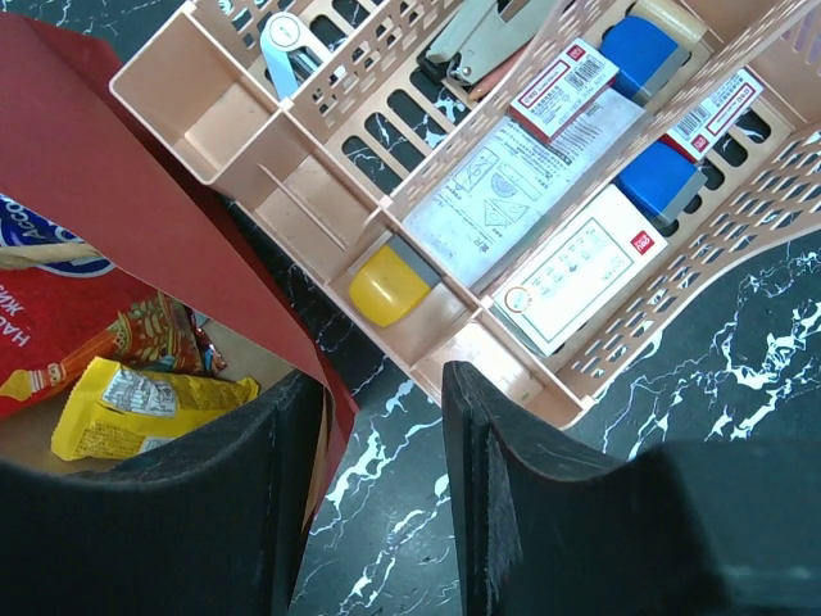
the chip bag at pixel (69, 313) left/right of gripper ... left
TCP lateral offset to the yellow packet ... 15.3 cm to the left
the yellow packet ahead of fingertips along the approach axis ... 5.7 cm
